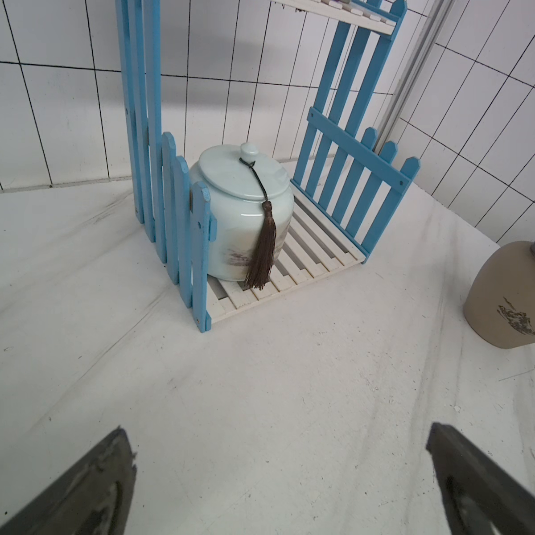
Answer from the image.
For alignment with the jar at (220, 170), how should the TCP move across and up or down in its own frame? Left by 2.0 inches / up by 1.4 inches
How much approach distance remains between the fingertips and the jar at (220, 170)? 9.5 inches
